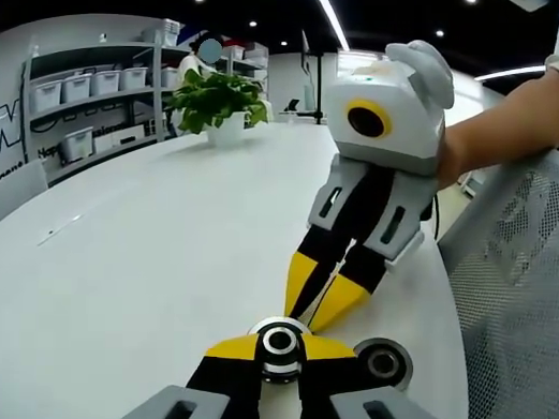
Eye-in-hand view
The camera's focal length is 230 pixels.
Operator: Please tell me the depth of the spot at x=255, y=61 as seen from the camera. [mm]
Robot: Roughly 3694 mm from the viewpoint.
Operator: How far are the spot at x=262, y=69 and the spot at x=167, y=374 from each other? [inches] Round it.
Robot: Just about 191 in.
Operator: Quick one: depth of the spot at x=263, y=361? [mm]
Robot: That's 105 mm.
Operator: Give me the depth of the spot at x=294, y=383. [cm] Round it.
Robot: The depth is 10 cm.
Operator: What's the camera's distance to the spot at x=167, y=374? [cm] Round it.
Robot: It's roughly 10 cm from the lens.
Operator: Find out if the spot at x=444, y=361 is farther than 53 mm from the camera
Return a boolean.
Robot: true
